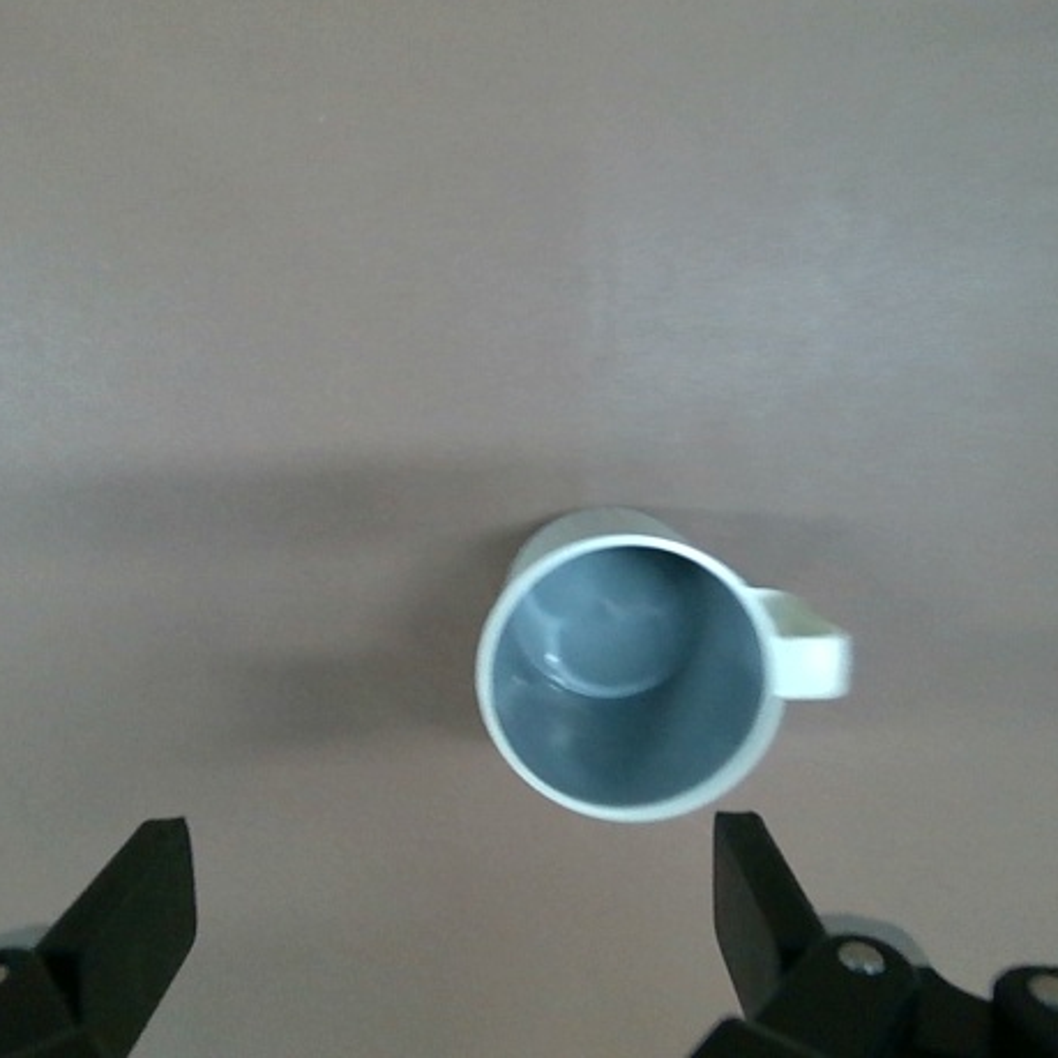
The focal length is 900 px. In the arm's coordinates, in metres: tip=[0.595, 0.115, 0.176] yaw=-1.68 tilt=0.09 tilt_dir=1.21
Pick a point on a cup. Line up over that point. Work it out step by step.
Cup: pixel (637, 671)
Spot straight below the gripper: (504, 676)
Gap right in the picture ~ 0.043 m
Gap up in the picture ~ -0.016 m
Picture right, in the arm's axes = (cos(yaw), sin(yaw)) = (cos(-1.68), sin(-1.68)) = (-0.109, -0.994)
Picture up, in the arm's axes = (-sin(yaw), cos(yaw)) = (0.994, -0.109)
Move = gap right * picture right + gap up * picture up = 0.043 * (-0.109, -0.994) + (-0.016) * (0.994, -0.109) = (-0.021, -0.041) m
Goal = tip + move = (0.595, 0.115) + (-0.021, -0.041) = (0.574, 0.074) m
Length of the move = sqrt((-0.021)**2 + (-0.041)**2) = 0.046 m
Lined up to begin with (within 0.02 m)? 0.046 >= 0.02, so no
